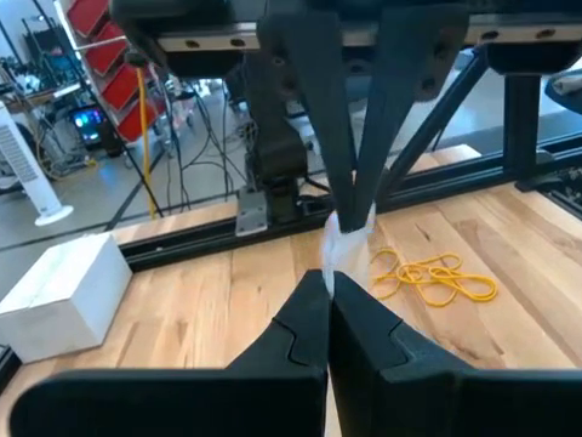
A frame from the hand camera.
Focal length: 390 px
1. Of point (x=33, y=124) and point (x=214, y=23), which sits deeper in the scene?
Point (x=33, y=124).
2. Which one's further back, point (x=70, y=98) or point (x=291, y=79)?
Point (x=70, y=98).
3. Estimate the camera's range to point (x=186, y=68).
0.189 metres.
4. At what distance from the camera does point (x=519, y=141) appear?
0.559 metres.
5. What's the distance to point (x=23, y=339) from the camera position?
0.464 metres.
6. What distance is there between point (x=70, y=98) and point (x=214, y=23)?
4.851 metres.
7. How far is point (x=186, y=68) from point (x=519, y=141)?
0.530 metres.
